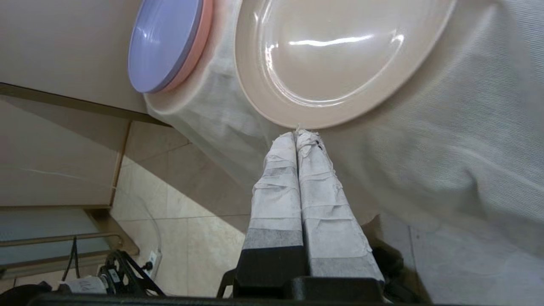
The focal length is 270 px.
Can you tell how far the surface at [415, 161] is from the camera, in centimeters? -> about 19.8 cm
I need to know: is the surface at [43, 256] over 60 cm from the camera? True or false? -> true
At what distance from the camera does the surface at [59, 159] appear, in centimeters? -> about 150.5 cm
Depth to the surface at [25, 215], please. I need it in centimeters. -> about 137.5 cm
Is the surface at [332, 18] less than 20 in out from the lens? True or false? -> true
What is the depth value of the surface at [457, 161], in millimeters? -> about 183 mm
